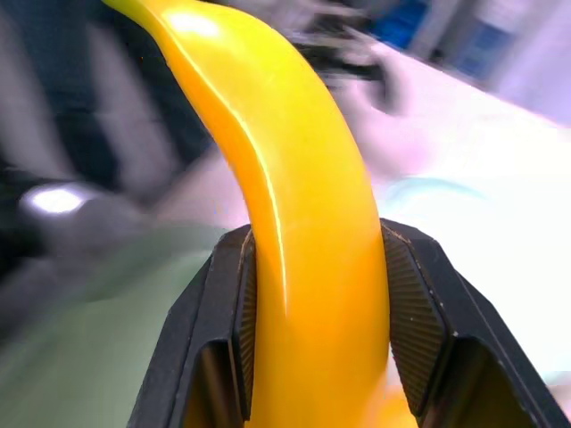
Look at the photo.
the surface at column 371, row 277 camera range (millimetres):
77
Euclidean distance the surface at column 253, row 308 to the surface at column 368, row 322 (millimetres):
25
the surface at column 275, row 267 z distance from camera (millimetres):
73
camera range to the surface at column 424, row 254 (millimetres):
71
